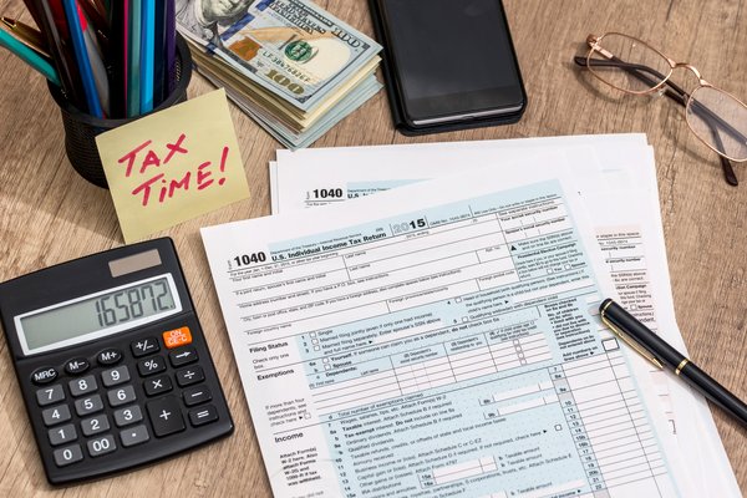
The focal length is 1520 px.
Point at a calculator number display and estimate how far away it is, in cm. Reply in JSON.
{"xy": [97, 314], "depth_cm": 82.3}
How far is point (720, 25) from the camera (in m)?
0.973
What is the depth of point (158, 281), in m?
0.837
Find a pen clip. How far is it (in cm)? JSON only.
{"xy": [630, 340], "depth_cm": 85.1}
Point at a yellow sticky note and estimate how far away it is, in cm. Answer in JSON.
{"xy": [173, 166], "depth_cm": 84.0}
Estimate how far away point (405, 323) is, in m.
0.847
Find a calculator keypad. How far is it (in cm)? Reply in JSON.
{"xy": [123, 397], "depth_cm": 80.0}
